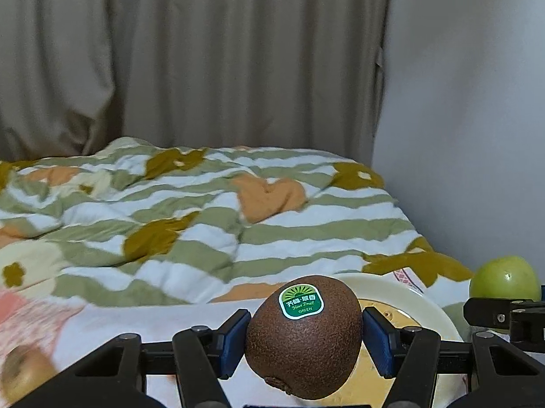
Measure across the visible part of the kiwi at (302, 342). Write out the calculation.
Physical span ≈ 5.4 cm
Endpoints: (280, 389), (333, 278)
Span in the image = √((333 - 280)² + (389 - 278)²) = 123 px
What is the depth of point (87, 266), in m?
0.619
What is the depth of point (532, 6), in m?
0.499
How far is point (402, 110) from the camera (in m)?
1.134
